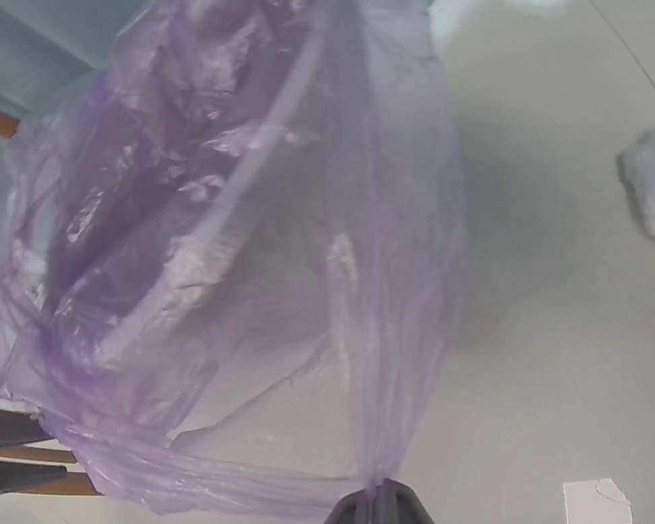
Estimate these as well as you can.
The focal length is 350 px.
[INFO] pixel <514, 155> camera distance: 11.9 inches.
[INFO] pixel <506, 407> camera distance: 9.1 inches.
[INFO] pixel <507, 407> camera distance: 9.0 inches.
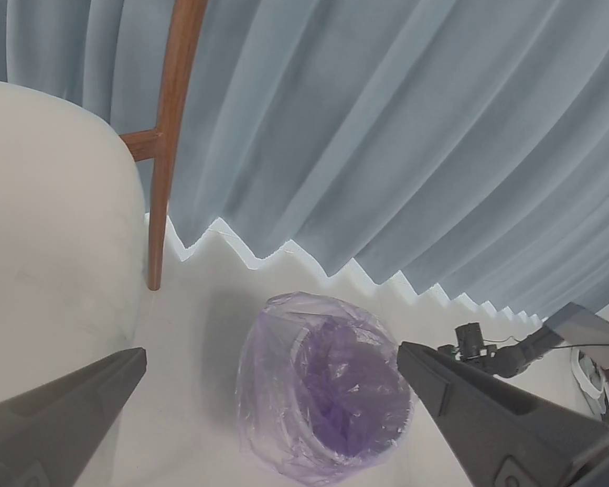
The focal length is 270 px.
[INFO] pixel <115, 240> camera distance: 5.8 inches.
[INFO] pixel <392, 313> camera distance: 34.1 inches.
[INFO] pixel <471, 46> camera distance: 14.1 inches.
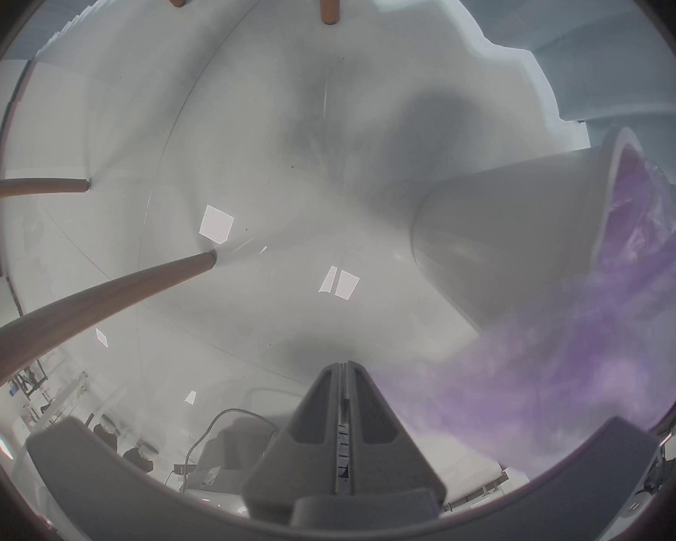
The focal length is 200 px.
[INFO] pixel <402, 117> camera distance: 8.9 inches.
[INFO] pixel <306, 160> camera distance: 9.5 inches.
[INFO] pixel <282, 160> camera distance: 9.5 inches.
